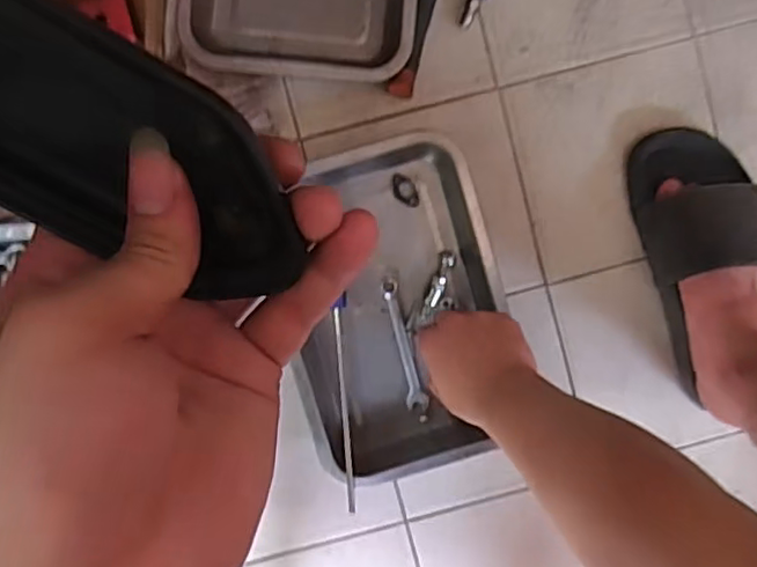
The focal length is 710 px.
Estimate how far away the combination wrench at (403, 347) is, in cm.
70.4
